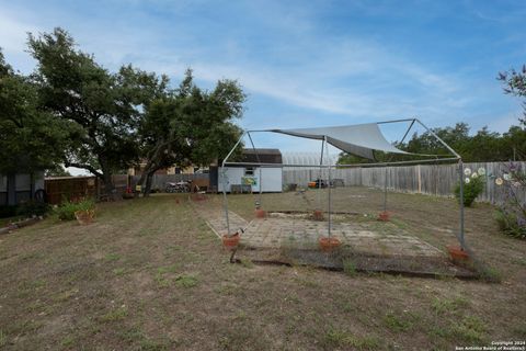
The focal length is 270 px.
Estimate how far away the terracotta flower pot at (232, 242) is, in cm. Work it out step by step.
Edges: (222, 240), (239, 240)
True size ≈ 29.6 cm
Apparent size = 239 - 222 = 17 px
Distance = focal length * true size / apparent size = 270 * 29.6 / 17 = 470.1 cm
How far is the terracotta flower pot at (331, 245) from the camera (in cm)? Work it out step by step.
Edges: (318, 244), (341, 244)
True size ≈ 35.4 cm
Apparent size = 341 - 318 = 23 px
Distance = focal length * true size / apparent size = 270 * 35.4 / 23 = 415.6 cm
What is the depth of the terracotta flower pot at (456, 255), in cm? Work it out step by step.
Edges: (448, 254), (468, 254)
True size ≈ 27.3 cm
Apparent size = 468 - 448 = 20 px
Distance = focal length * true size / apparent size = 270 * 27.3 / 20 = 368.6 cm
